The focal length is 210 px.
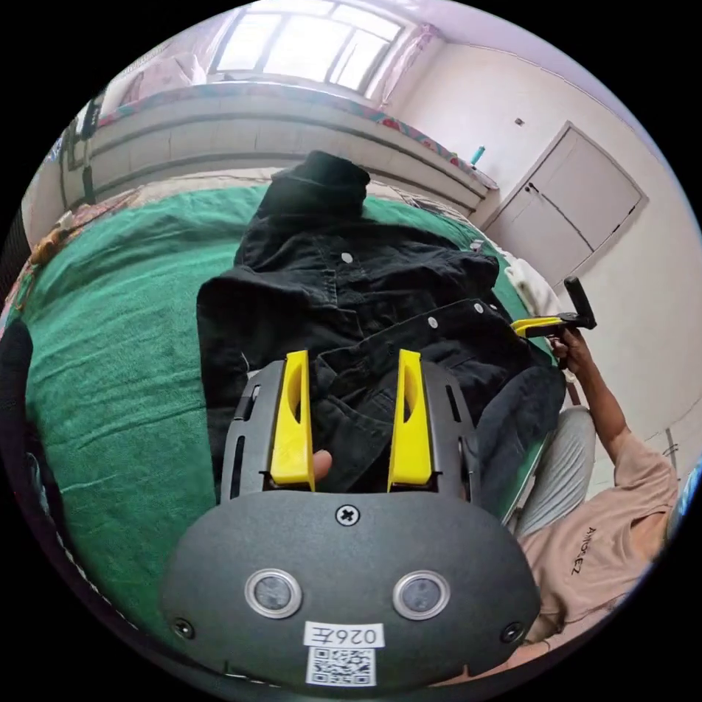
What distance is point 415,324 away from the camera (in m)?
0.276

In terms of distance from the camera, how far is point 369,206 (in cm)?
44.1

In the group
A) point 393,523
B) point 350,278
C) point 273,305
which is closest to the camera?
point 393,523

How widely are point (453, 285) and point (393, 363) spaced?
221 millimetres

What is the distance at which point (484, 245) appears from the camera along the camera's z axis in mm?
725

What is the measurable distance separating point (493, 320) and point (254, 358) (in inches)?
14.38

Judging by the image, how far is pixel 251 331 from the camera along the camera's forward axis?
0.183 m

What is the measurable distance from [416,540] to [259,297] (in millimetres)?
219

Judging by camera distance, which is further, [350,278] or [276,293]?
[350,278]

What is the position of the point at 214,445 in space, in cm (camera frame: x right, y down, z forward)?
(-10.6, 7.2, 13.1)

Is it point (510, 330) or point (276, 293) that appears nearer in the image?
point (276, 293)

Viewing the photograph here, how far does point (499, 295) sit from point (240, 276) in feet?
2.146

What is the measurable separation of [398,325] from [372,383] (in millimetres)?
92

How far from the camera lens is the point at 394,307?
0.288m

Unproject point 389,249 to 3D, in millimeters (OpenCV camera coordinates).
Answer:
(73, -193, 365)

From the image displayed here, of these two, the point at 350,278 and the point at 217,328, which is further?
the point at 350,278

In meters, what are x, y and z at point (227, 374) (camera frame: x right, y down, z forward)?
(-0.105, 0.019, 0.158)

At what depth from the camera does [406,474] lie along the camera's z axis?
0.061 m

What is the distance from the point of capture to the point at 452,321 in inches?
11.78

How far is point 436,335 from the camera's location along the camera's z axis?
11.29 inches

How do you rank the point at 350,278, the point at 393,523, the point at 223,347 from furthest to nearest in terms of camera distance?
the point at 350,278 > the point at 223,347 > the point at 393,523

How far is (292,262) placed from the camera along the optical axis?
0.254 m

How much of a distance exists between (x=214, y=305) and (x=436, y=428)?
200 millimetres
